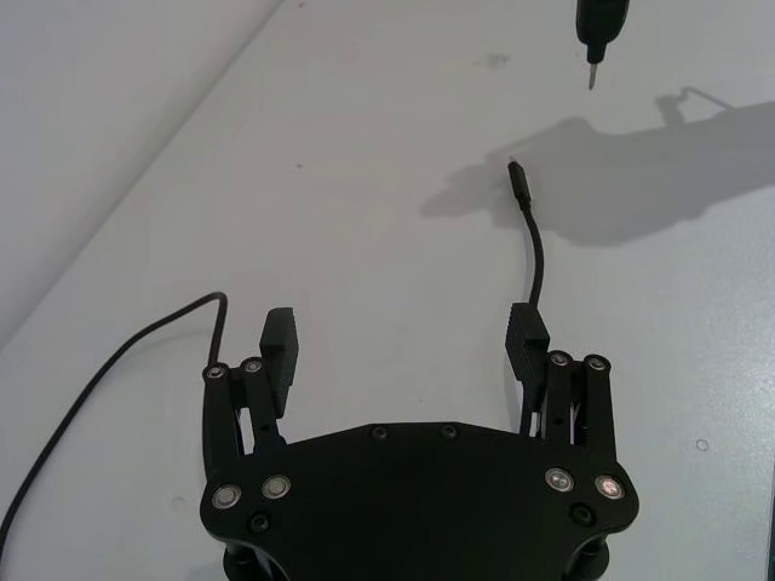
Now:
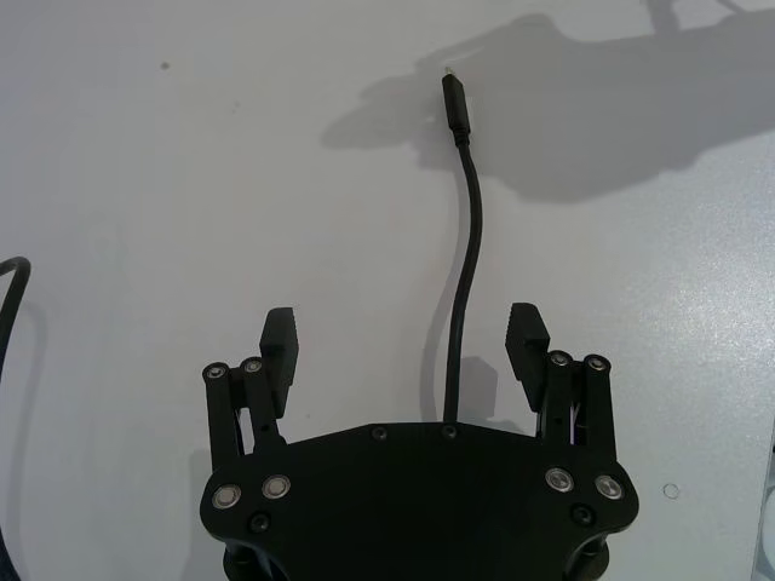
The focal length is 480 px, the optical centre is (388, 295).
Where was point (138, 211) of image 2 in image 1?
[283, 265]
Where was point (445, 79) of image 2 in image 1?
[510, 165]
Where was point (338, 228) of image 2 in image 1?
[435, 271]
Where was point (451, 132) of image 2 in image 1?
[516, 200]
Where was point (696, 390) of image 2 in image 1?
[719, 373]
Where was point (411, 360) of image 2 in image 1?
[495, 360]
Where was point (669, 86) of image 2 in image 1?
[680, 161]
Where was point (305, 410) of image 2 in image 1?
[416, 399]
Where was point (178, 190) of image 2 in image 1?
[313, 250]
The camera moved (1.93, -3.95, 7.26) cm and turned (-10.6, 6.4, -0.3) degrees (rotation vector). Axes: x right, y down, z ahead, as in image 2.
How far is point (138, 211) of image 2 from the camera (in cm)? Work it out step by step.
In image 1: (283, 265)
Lens distortion: small
Corrected for the turn = (283, 265) rotated by (10.6, -6.4, 0.3) degrees = (221, 170)
Parallax in x = 221 - 138 = 83 px
Pixels from centre = 221 - 388 = -167 px
Depth = (focal length × move right - pixels from centre × move ahead) / parallax = (480 × 1.93 - (-167) × 7.26) / 83 = (926.4 - (-1212.42)) / 83 = 2138.82 / 83 = 25.8 cm
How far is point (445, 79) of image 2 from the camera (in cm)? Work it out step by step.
In image 1: (510, 165)
Lens distortion: small
Corrected for the turn = (510, 165) rotated by (10.6, -6.4, 0.3) degrees = (462, 68)
Parallax in x = 462 - 445 = 17 px
Pixels from centre = 462 - 388 = 74 px
Depth = (focal length × move right - pixels from centre × move ahead) / parallax = (480 × 1.93 - 74 × 7.26) / 17 = (926.4 - 537.24) / 17 = 389.16 / 17 = 22.9 cm
